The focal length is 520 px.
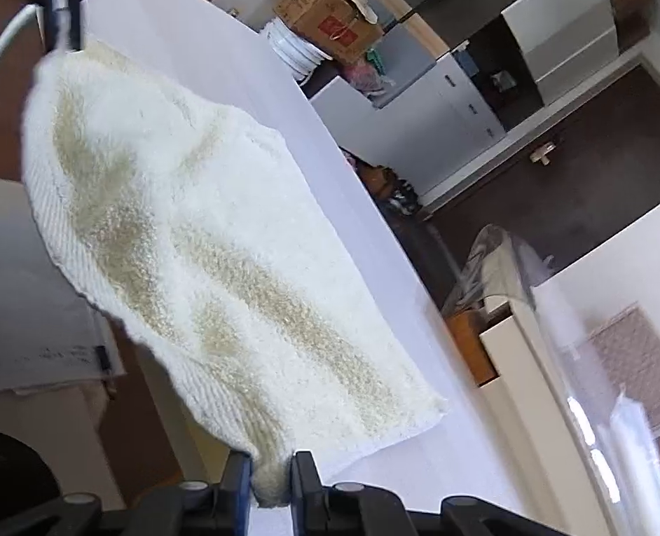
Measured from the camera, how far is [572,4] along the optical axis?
2349 millimetres

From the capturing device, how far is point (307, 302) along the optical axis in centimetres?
28.5

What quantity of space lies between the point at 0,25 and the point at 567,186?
3.219 metres

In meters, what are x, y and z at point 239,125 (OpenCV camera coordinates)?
(-0.065, -0.108, 0.377)

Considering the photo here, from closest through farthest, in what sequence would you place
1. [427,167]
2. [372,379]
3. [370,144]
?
[372,379] < [370,144] < [427,167]

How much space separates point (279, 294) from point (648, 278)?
181.9cm

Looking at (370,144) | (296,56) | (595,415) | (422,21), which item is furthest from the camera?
(370,144)

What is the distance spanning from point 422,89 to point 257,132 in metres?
2.395

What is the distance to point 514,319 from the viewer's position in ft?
1.581

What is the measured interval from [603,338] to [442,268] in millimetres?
1780

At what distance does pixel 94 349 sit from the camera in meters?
0.548

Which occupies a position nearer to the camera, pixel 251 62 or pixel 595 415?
pixel 595 415

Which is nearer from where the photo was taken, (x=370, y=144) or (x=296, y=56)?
(x=296, y=56)

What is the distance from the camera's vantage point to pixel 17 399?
0.437 m

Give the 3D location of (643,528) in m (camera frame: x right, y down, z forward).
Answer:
(0.333, 0.248, 0.413)

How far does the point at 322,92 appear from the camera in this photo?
2317mm

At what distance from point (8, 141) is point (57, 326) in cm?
78.8

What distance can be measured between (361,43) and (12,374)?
2.118 m

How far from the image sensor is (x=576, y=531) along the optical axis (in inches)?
16.46

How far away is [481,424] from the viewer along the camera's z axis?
1.464ft

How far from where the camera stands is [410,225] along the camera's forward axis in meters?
3.396

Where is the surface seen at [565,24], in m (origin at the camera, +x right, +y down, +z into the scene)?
(1.334, -1.396, 2.477)

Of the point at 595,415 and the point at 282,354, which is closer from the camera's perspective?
the point at 282,354
